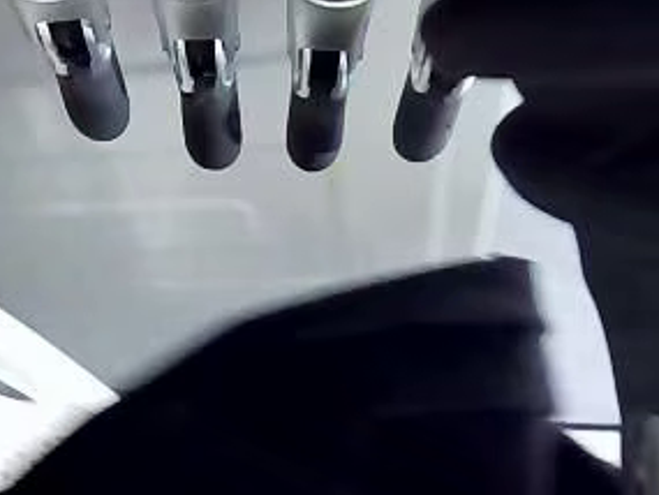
**Question:** Which of these two is further from the camera: the spot at pixel <618, 24>, the spot at pixel <225, 149>? Reply in plain English.
**Answer:** Of the spot at pixel <618, 24> and the spot at pixel <225, 149>, the more remote from the camera is the spot at pixel <225, 149>.

**Question:** Which of these two is further from the camera: the spot at pixel <313, 126>, the spot at pixel <507, 47>? Reply in plain English.
**Answer:** Of the spot at pixel <313, 126> and the spot at pixel <507, 47>, the more remote from the camera is the spot at pixel <313, 126>.

**Question:** Is the spot at pixel <623, 301> more than 10 centimeters from where the picture was taken? Write 1 for yes and 0 for no.
**Answer:** 0

**Question:** How far into the scene is the spot at pixel <646, 190>, counting from the camera? (Unit: cm) Reply in plain English.
**Answer:** The scene depth at the spot at pixel <646, 190> is 5.7 centimeters.

**Question:** Tell me the distance between the camera and the spot at pixel <583, 250>. (Unit: cm) Reply in plain English.
**Answer:** The camera's distance to the spot at pixel <583, 250> comes out to 6.7 centimeters.

